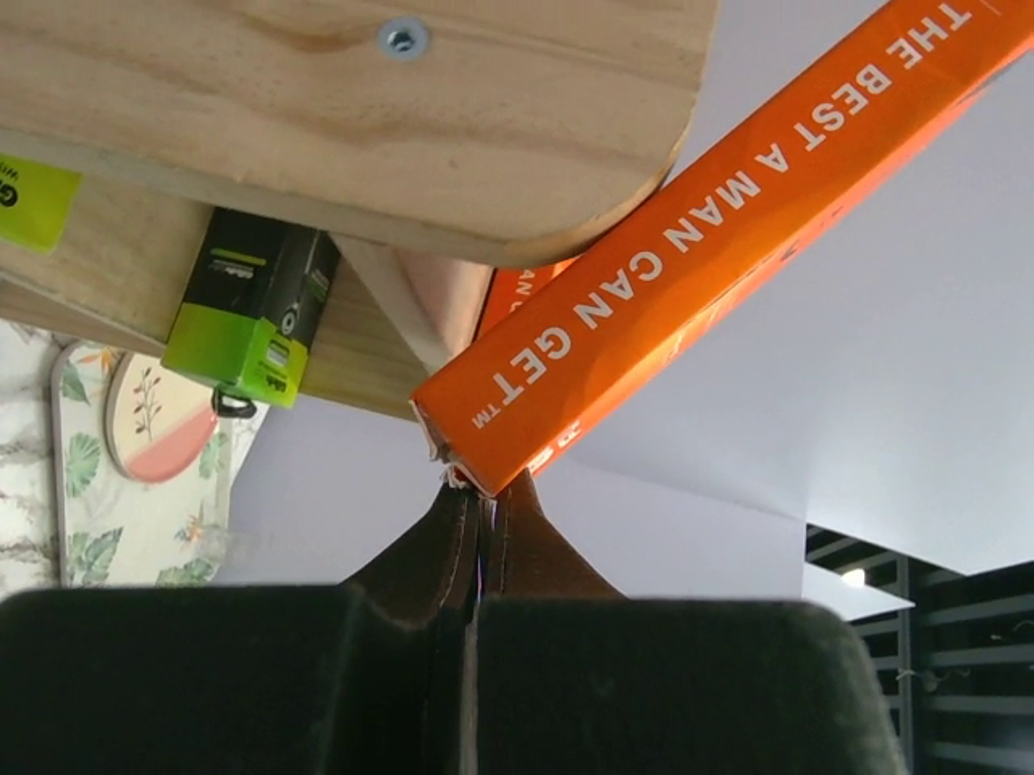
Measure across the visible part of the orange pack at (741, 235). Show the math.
True size ≈ 2.7 cm
Endpoints: (688, 170), (773, 274)
Size in the image = √((773 − 688)² + (274 − 170)²) = 134 px
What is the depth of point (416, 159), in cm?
11.5
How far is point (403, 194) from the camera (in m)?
0.114
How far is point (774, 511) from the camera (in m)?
1.051
